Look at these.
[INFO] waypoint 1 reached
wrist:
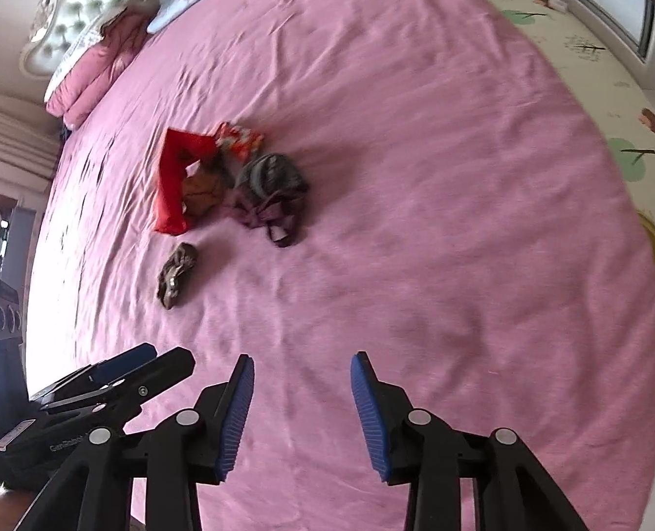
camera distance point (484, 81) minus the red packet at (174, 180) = -8.0 cm
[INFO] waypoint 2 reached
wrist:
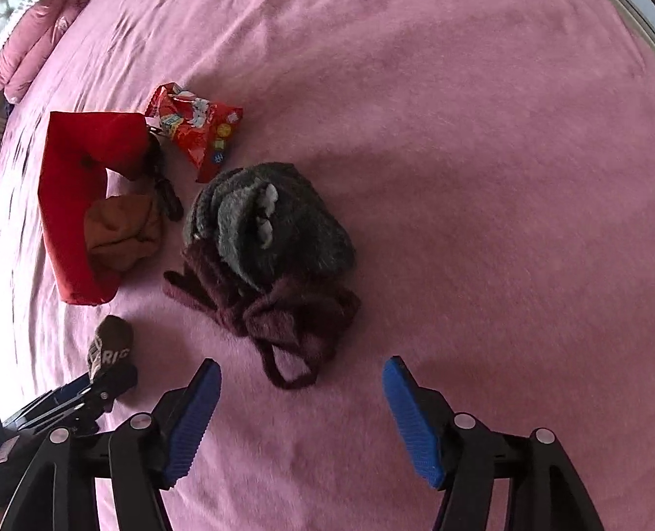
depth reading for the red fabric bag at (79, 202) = 14.6 cm
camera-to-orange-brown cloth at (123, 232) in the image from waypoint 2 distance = 15.6 cm
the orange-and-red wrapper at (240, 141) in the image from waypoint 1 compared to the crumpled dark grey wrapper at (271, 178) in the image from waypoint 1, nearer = The crumpled dark grey wrapper
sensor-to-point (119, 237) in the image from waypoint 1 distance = 48.1 cm
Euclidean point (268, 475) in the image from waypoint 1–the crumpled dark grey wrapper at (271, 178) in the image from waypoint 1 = 30.6 cm
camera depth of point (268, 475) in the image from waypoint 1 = 24.9 cm
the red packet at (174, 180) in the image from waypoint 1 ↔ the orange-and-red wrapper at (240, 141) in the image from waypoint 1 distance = 9.8 cm
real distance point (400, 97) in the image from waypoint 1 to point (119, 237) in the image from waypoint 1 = 53.5 cm
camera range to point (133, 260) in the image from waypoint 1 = 43.9 cm
